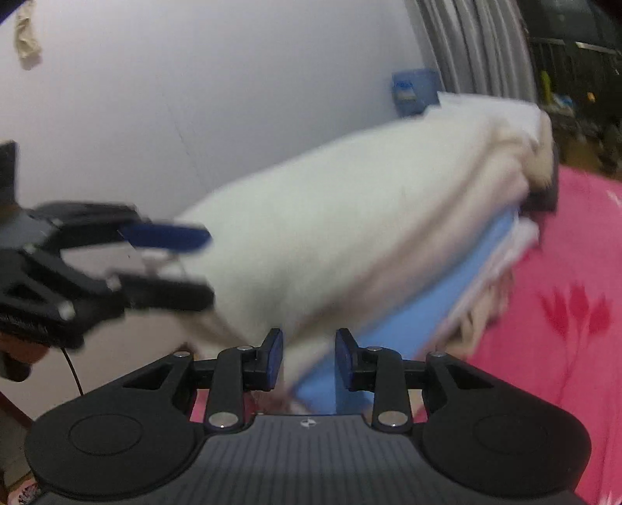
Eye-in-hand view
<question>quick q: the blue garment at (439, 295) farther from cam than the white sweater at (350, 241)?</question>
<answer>yes</answer>
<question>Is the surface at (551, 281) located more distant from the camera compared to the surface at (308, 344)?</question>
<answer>yes</answer>
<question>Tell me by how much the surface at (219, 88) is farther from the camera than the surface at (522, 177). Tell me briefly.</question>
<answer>Roughly 66.2 centimeters farther from the camera.</answer>
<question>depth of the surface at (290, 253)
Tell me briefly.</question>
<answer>Somewhere near 15.4 centimeters.</answer>
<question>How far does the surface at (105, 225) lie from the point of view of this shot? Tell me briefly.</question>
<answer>Maybe 16.1 centimeters.</answer>
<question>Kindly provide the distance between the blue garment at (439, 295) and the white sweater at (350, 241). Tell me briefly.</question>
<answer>I get 8.4 centimeters.</answer>
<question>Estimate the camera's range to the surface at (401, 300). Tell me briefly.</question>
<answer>Maybe 18.2 centimeters.</answer>
